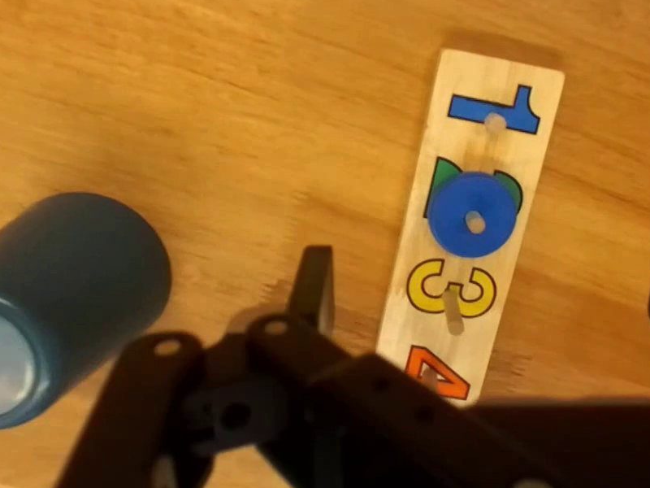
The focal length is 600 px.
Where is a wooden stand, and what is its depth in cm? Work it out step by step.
Location: (461, 142)
Edges: (405, 213), (522, 241)
Apparent span = √((522 - 405)² + (241 - 213)²) = 120 px
Real span ≈ 5.6 cm
Distance from the camera = focal length × real span / apparent span = 600 × 5.6 / 120 = 28.0 cm
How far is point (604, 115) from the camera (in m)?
0.267
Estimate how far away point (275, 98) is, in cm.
26.4
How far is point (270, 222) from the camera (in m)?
0.278
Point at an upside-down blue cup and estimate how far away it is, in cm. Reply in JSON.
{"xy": [56, 281], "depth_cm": 21.3}
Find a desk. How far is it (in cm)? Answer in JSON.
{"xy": [234, 52], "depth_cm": 25.9}
